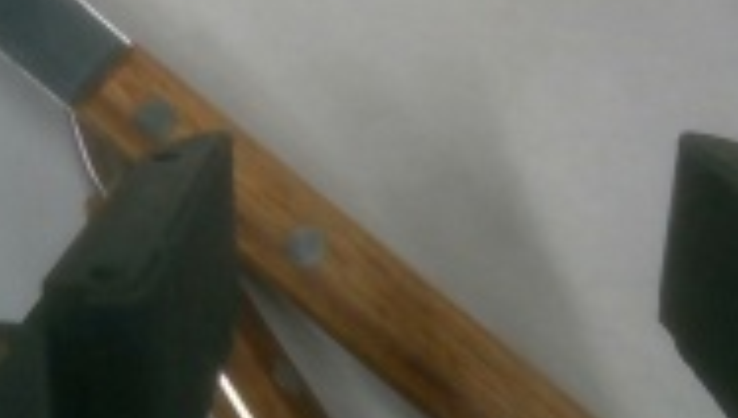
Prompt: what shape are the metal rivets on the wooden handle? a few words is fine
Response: round, like small discs

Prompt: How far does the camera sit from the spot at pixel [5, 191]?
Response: ~13.5 cm

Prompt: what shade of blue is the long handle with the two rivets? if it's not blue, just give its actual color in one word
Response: brown

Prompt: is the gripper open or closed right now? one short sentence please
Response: the gripper is open, with a wide gap between its two fingers.

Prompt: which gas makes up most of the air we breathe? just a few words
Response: nitrogen, about 78 percent

